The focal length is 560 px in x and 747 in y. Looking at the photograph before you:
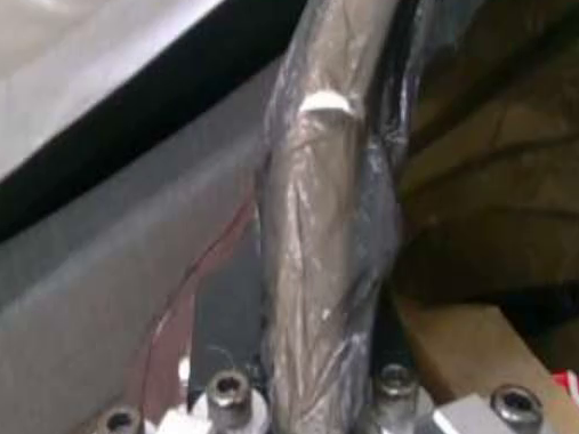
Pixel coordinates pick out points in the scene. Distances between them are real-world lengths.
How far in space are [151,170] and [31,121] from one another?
0.14m

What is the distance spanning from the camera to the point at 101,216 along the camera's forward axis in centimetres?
42.8

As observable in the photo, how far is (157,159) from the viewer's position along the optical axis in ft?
1.49

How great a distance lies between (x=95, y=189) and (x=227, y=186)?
4.35 inches

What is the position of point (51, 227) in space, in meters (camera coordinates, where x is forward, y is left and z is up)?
(0.417, 0.185, -0.006)

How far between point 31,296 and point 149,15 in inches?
7.42

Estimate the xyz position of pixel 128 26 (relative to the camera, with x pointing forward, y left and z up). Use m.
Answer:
(0.326, 0.096, 0.085)

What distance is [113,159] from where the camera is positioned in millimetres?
434

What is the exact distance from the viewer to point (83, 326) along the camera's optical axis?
17.55 inches

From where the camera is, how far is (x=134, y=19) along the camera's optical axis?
1.071 feet

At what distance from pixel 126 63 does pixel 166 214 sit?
13.4 cm

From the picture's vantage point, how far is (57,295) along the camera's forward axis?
41.3 cm

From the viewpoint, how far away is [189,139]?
1.527ft

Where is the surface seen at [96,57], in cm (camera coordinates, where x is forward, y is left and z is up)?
(32.2, 11.4, 7.1)

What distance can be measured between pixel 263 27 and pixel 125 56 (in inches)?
6.02

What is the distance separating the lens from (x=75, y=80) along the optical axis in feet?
1.05

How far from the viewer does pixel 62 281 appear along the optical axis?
410mm
